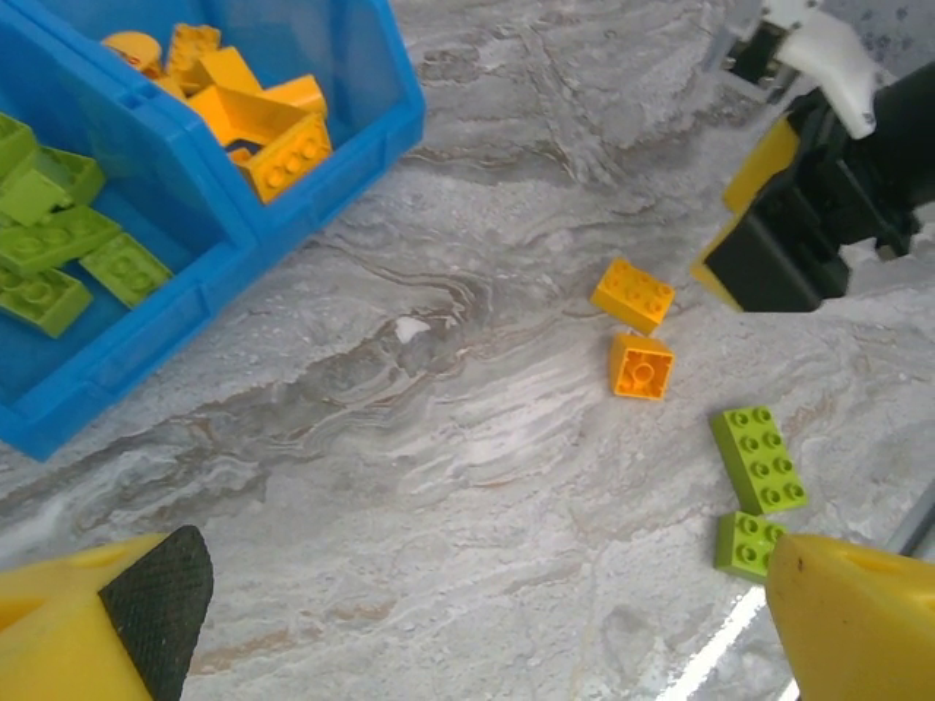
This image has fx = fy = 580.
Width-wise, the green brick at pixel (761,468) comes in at 1.5 inches.
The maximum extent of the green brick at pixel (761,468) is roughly 2.5 inches.
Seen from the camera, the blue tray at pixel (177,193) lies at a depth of 12.3 inches.
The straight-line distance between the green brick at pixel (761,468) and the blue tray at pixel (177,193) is 14.6 inches.
